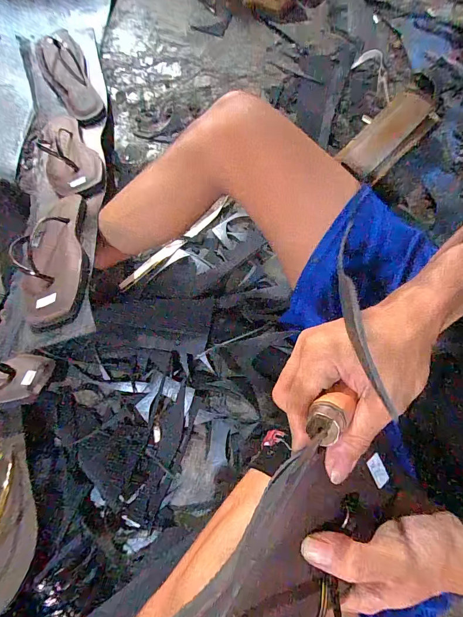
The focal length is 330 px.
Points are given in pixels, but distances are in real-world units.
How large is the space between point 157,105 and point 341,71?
15.50 inches

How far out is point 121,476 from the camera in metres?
0.485

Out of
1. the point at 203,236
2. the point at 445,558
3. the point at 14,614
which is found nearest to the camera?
the point at 445,558

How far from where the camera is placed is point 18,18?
26.61 inches

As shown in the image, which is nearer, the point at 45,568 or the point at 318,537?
the point at 318,537

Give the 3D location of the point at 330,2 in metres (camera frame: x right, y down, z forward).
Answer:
(0.218, -0.671, 0.728)

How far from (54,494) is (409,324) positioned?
50.1 cm

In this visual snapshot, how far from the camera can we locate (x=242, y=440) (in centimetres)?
49.9

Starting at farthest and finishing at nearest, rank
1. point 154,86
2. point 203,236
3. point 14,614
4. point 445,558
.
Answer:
point 154,86 → point 203,236 → point 14,614 → point 445,558

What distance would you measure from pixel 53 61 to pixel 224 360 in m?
0.656

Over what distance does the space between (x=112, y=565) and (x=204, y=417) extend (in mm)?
221

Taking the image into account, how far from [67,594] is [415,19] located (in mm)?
1208

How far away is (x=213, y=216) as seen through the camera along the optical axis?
1.973 feet

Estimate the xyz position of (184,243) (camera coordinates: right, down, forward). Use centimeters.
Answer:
(-8.1, -11.2, 57.3)

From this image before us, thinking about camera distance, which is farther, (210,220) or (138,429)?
(210,220)

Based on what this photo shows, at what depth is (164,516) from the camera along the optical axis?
473mm

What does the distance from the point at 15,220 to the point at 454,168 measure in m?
0.794

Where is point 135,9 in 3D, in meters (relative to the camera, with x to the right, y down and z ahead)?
(-0.203, -0.631, 0.701)

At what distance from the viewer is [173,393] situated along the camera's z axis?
0.502 metres

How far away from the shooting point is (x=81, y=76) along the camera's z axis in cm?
63.3

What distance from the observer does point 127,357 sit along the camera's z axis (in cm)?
51.9

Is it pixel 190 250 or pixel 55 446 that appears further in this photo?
pixel 190 250

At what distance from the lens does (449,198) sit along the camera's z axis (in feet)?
2.012
